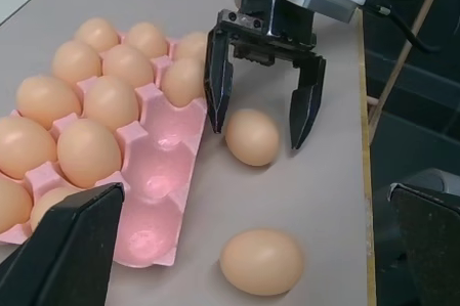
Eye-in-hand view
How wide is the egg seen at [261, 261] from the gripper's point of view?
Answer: roughly 5 cm
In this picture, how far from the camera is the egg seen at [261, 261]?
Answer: roughly 22 cm
